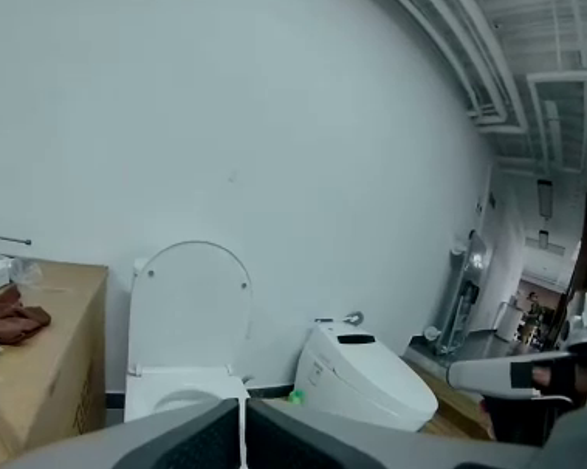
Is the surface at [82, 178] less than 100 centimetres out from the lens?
Yep.
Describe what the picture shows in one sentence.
A wide-angle view from a gripper shows a white toilet with its lid up and another white toilet with its lid down against a pale wall, with a brown cardboard box holding a dark red cloth on the left and a corridor with exposed ceiling pipes on the right.
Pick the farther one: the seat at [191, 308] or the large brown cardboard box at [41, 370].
The seat.
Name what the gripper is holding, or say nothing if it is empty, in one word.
Nothing
